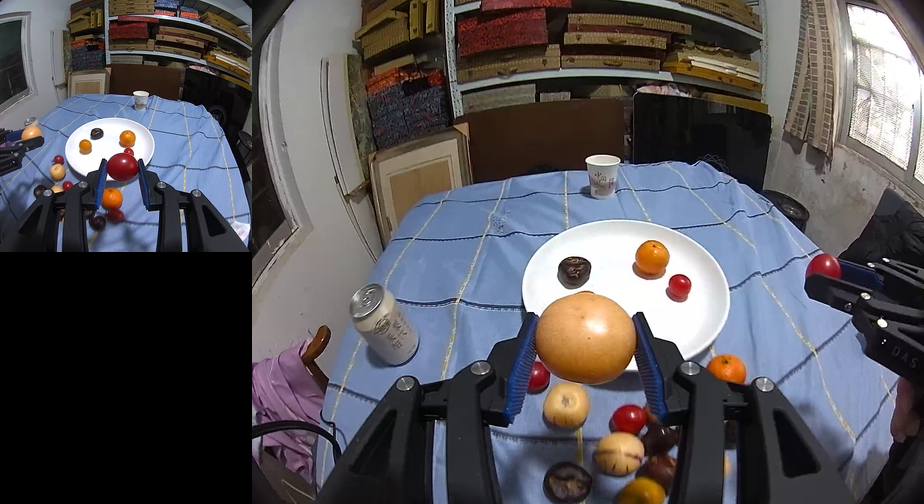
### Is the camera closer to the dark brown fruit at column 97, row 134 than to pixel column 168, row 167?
Nope.

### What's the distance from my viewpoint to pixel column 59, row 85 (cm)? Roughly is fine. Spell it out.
One hundred forty-two centimetres.

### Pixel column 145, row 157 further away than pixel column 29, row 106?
Nope.

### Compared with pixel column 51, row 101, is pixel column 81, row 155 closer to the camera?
Yep.

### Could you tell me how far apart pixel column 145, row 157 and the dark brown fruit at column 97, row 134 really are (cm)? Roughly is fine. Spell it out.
Seventeen centimetres.

